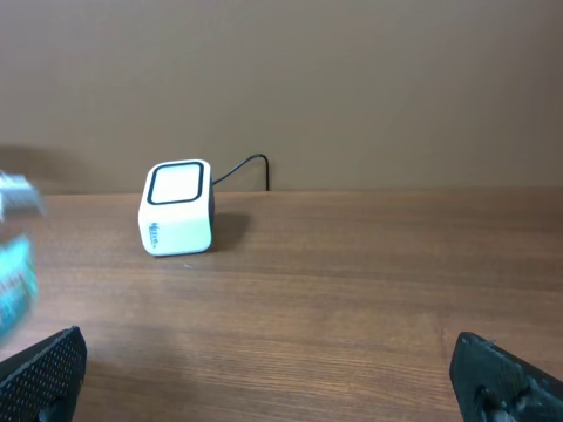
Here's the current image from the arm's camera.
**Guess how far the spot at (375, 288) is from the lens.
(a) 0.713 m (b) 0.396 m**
(b) 0.396 m

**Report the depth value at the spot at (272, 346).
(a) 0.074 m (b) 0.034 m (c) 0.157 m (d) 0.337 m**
(d) 0.337 m

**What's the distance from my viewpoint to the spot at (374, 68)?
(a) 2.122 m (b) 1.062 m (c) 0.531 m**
(c) 0.531 m

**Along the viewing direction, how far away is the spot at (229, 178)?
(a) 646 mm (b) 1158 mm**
(a) 646 mm

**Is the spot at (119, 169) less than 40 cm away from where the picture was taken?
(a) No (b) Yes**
(a) No

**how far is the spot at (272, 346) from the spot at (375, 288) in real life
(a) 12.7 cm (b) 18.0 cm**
(a) 12.7 cm

